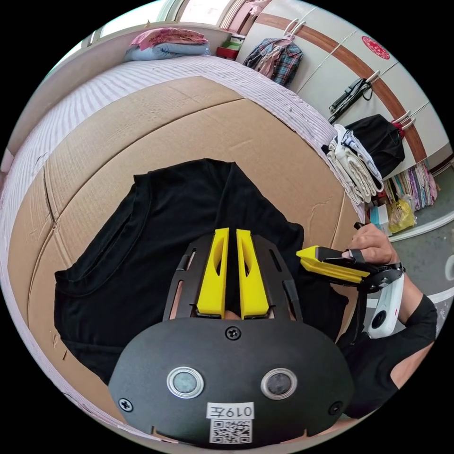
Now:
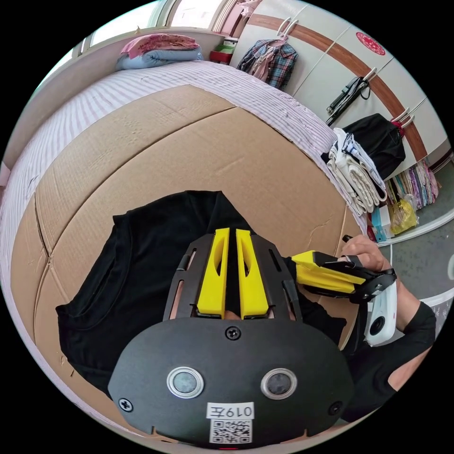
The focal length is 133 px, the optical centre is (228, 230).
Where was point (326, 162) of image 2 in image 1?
[326, 153]
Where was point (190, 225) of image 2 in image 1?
[208, 186]
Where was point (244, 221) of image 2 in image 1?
[255, 187]
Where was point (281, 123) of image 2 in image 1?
[285, 116]
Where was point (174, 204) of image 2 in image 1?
[193, 169]
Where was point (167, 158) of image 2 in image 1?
[185, 134]
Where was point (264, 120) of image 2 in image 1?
[270, 112]
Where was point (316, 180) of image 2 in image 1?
[316, 166]
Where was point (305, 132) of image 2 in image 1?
[307, 126]
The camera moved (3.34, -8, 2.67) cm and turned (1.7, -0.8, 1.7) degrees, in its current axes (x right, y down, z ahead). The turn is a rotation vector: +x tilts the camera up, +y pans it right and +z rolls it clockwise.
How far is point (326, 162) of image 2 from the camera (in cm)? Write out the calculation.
Match in image 1: (326, 153)
Lens distortion: too large to triangulate
Depth by eye ~ 57.1 cm
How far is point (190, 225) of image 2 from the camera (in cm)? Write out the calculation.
Match in image 1: (208, 186)
Lens distortion: small
Corrected for the turn = (208, 186) rotated by (-1.7, 0.8, -1.7) degrees = (209, 191)
Shift in y = 191 - 225 = -34 px
Pixels from centre = 191 - 230 = -39 px
Depth = (focal length * move down - pixels from centre * move ahead) / shift = (133 * (-8) - (-39) * 2.67) / (-34) = (-1064 - (-104.13)) / (-34) = -959.87 / (-34) = 28.2 cm
